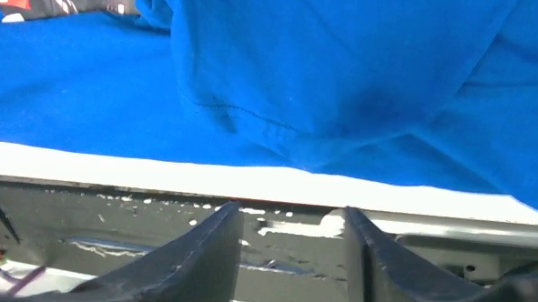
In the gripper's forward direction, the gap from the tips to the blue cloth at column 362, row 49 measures 8 centimeters.
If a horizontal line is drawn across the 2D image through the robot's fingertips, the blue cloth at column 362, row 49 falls above it.
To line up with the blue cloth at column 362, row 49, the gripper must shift right.
